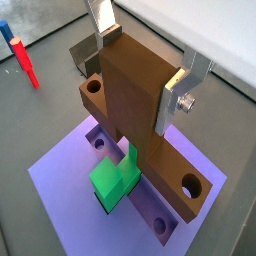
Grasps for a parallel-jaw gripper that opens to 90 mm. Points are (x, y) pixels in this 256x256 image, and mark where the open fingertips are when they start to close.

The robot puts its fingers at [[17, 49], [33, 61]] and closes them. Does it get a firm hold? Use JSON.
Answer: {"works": true}

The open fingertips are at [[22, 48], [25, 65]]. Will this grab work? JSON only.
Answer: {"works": true}

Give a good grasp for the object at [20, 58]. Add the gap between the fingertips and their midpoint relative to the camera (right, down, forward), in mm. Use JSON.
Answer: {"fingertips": [[13, 61], [32, 52]], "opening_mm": 44, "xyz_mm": [-238, -126, 361]}

